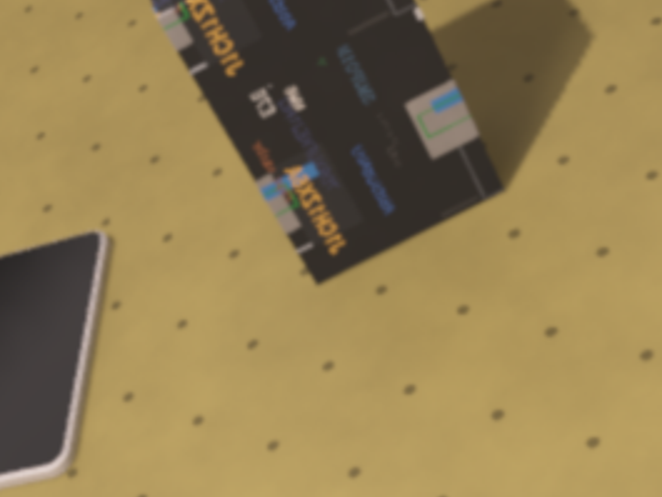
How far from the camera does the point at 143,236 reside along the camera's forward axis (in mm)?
933

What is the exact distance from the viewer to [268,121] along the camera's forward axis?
2.605ft

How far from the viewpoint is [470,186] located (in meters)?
0.84

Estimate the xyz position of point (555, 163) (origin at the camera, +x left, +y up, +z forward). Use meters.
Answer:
(-0.100, 0.038, 0.852)

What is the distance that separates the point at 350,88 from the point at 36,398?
214 mm

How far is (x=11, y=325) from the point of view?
2.994ft

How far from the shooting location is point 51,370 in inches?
34.58

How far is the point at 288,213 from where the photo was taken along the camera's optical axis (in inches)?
32.58

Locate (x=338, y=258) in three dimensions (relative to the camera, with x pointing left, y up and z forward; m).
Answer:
(-0.003, -0.005, 0.851)

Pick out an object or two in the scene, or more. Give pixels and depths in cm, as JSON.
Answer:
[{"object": "box", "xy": [318, 63], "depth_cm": 78.3}, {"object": "phone", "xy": [23, 368], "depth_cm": 88.7}]

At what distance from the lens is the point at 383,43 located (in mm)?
785

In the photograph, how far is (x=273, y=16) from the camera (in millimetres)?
763
